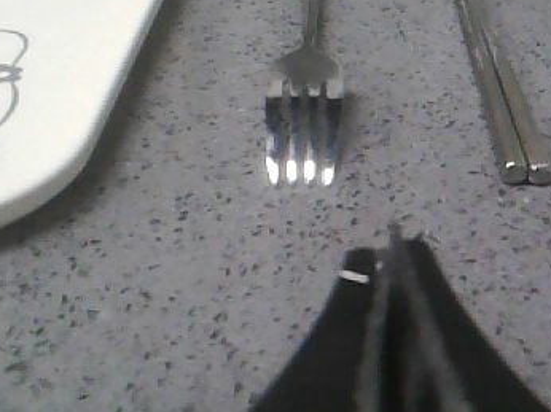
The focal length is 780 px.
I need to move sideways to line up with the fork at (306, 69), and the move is 26mm left.
